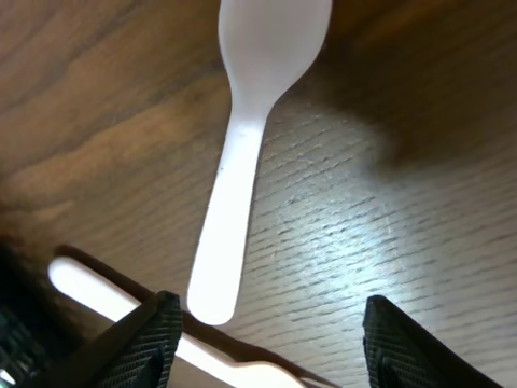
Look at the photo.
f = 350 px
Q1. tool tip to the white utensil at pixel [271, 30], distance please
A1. About 89 millimetres from the white utensil at pixel [271, 30].

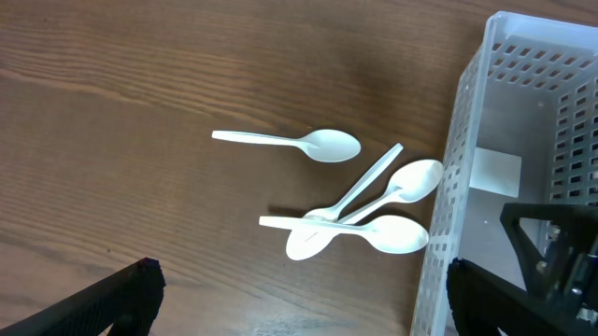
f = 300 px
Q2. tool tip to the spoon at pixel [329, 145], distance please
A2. About 246 millimetres from the spoon at pixel [329, 145].

